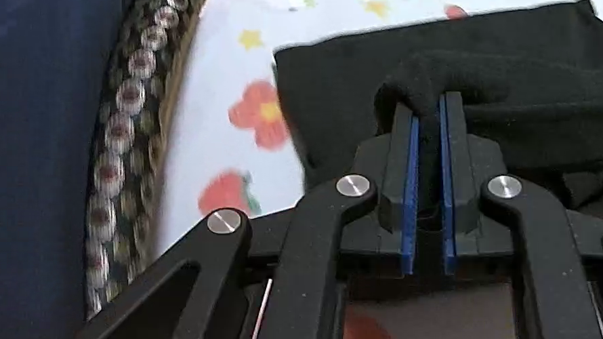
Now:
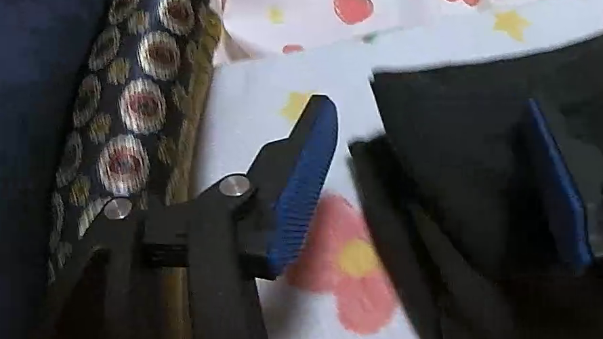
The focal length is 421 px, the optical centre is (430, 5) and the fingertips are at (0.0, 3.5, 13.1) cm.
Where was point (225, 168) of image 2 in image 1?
[198, 82]
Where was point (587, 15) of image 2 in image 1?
[430, 11]
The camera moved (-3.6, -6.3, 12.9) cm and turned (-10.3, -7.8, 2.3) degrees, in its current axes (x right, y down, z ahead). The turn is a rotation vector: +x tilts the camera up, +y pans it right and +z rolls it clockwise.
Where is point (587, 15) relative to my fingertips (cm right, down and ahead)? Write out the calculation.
Match in image 1: (430, 11)
Lens distortion: too large to triangulate
Estimated depth ≈ 20.8 cm
Right of the camera ≈ 8.2 cm
Down from the camera ≈ 0.5 cm
From the fingertips = (right, down, depth) - fingertips = (8.2, 0.5, 20.8) - (0.0, 3.5, 13.1) = (8.2, -3.0, 7.7) cm
Between the fingers? no
